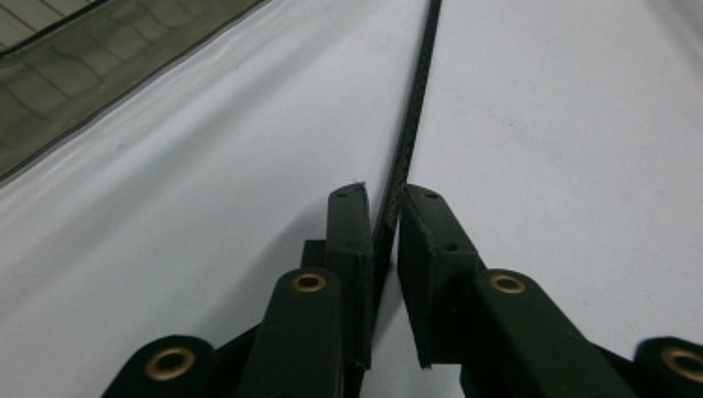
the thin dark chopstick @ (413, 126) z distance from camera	13.7 cm
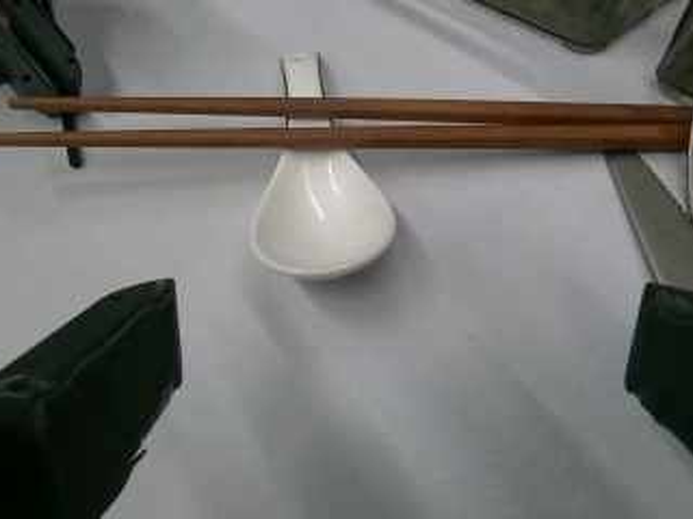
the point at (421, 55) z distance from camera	20.3 cm
